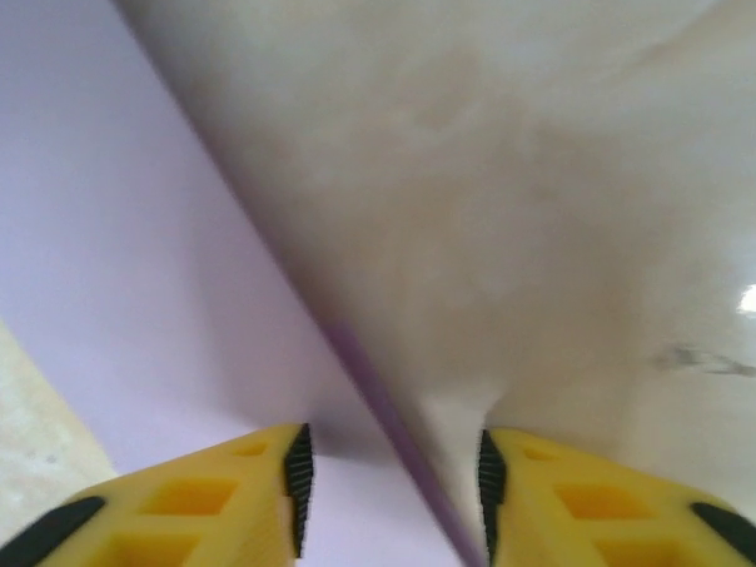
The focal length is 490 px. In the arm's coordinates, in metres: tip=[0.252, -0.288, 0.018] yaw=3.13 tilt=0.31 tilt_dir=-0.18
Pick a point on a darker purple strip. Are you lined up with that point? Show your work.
Darker purple strip: pixel (354, 359)
Spot straight below the gripper: (405, 430)
Error right in the picture: about -0.011 m
Error up in the picture: about 0.014 m
Picture right, in the arm's axes = (cos(yaw), sin(yaw)) = (cos(3.13), sin(3.13)) = (-1.000, 0.012)
Picture up, in the arm's axes = (-sin(yaw), cos(yaw)) = (-0.012, -1.000)
Move = error right * picture right + error up * picture up = -0.011 * (-1.000, 0.012) + 0.014 * (-0.012, -1.000) = (0.011, -0.014) m
Target = tip + move = (0.252, -0.288) + (0.011, -0.014) = (0.263, -0.302) m
Length of the move = sqrt(0.011^2 + (-0.014)^2) = 0.018 m
Lined up (within 0.02 m)? 0.018 < 0.02, so yes
